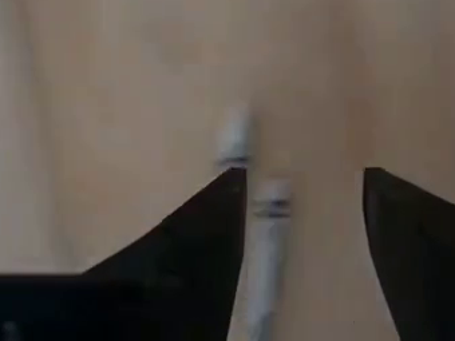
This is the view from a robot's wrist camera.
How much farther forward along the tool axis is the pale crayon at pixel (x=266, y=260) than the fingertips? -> 3.5 cm.
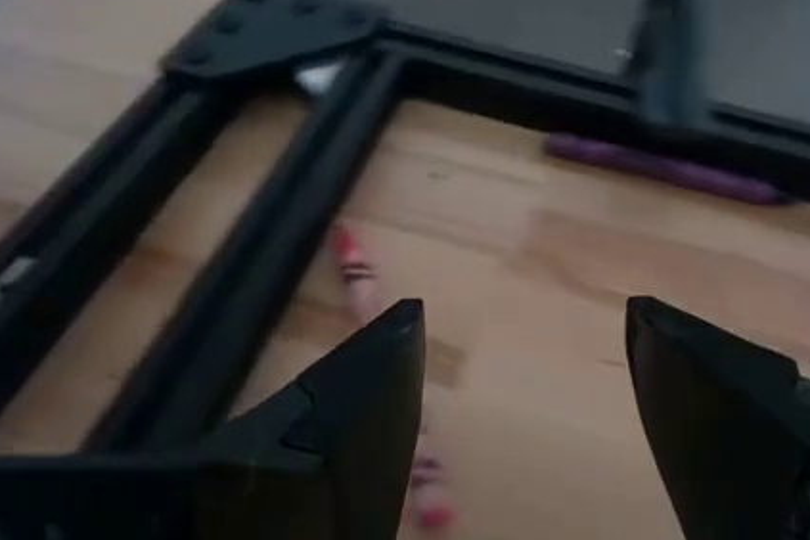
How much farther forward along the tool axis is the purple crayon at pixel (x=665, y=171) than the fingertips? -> 12.1 cm.
